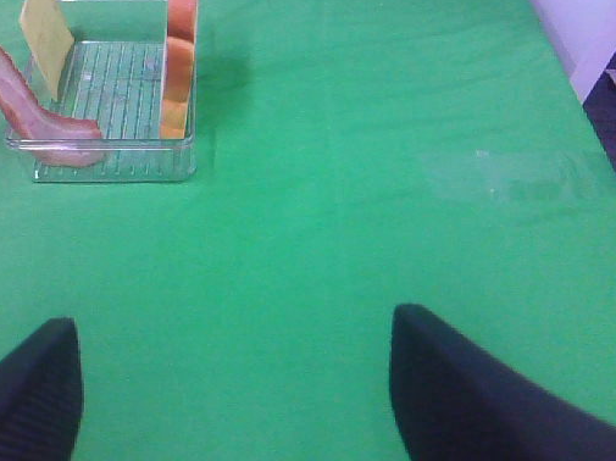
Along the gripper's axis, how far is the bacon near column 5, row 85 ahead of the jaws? It's 32.9 cm.
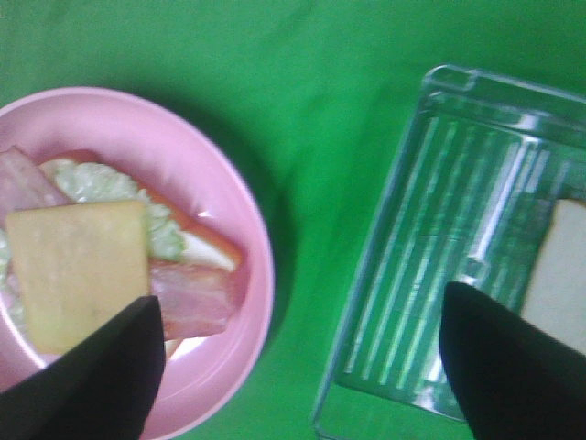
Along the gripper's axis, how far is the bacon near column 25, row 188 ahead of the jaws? It's 14.6 cm.
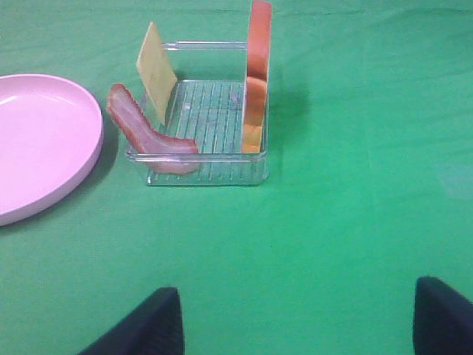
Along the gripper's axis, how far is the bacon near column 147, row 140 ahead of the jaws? It's 33.8 cm.
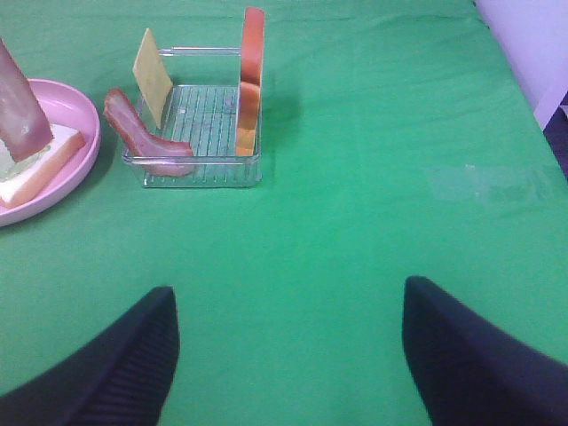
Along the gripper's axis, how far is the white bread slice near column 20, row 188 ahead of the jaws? It's 31.4 cm.
